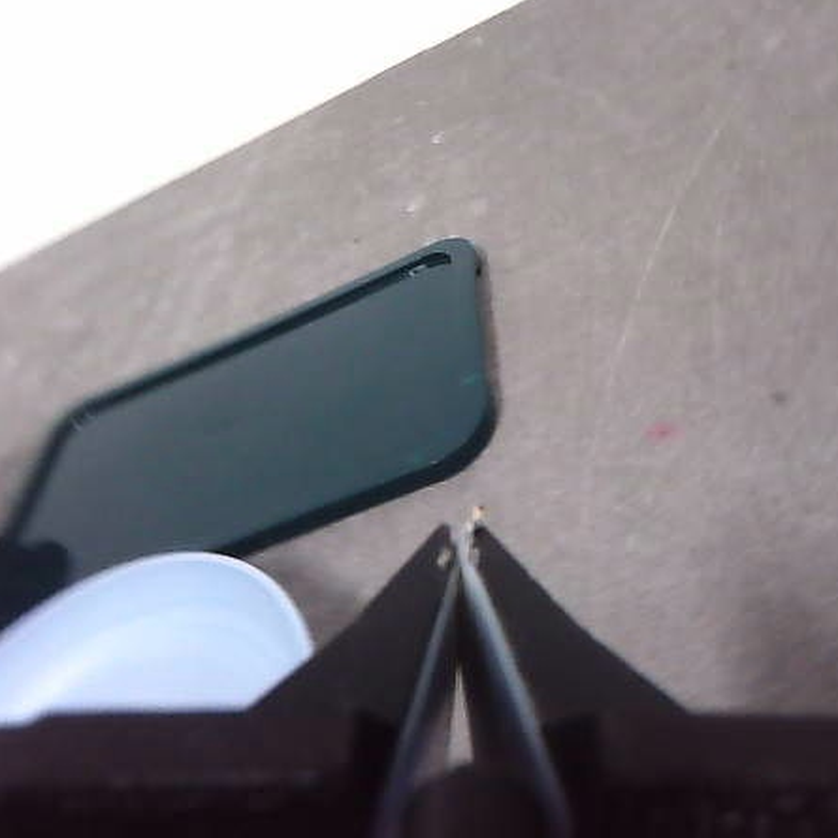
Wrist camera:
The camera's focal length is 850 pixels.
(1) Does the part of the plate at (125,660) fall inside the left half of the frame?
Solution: yes
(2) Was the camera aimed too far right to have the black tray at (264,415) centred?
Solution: yes
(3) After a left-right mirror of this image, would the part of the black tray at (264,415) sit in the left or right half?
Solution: right
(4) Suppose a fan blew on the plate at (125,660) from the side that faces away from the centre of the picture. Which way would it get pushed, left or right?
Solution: right
